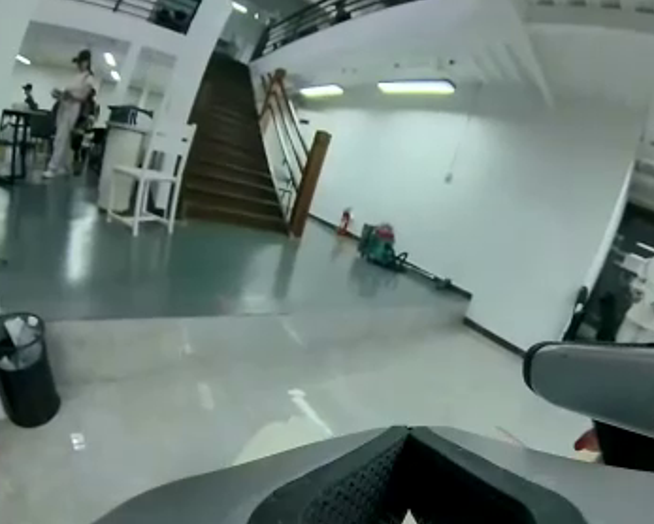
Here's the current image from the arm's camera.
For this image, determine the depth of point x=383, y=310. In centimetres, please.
202.7cm

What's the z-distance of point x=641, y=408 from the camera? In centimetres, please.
5.0cm

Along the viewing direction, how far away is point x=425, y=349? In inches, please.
84.3in

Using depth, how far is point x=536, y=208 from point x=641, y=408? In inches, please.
126.2in

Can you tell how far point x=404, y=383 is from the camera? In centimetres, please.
162.0cm

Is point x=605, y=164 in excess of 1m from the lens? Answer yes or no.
yes

